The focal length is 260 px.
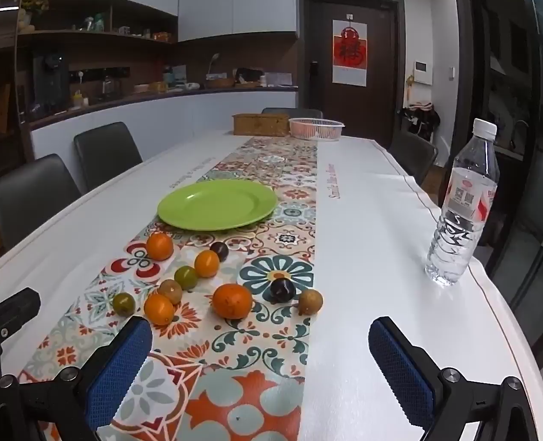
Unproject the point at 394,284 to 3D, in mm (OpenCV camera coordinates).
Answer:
(157, 79, 304)

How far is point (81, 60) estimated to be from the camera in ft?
3.792

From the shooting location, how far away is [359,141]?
1.163 meters

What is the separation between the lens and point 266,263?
1.117 ft

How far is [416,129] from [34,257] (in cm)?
236.7

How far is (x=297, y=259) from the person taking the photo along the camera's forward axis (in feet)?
1.147

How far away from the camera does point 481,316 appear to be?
244 mm

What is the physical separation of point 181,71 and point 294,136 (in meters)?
1.731

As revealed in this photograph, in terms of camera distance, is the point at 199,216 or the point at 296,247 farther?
the point at 199,216

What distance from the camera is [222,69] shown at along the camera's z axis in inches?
83.12

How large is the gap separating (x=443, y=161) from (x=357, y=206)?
1766 millimetres

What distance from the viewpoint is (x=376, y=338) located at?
0.099 m

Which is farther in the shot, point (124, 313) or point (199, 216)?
point (199, 216)

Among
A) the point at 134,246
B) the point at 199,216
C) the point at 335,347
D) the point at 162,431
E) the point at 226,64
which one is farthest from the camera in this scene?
the point at 226,64

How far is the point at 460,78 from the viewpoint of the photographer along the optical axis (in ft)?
4.404

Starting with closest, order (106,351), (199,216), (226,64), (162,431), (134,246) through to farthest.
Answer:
(106,351) → (162,431) → (134,246) → (199,216) → (226,64)

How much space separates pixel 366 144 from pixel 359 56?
1.561 meters

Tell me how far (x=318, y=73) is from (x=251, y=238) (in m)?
2.340

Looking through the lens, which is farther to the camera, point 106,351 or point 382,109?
point 382,109

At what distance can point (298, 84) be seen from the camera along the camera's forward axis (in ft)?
6.852

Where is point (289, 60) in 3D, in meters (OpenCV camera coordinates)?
(0.165, -1.405, 2.007)

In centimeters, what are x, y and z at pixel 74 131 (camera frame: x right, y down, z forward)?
(-89.1, -42.8, 91.6)

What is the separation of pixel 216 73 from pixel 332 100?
1.102 metres
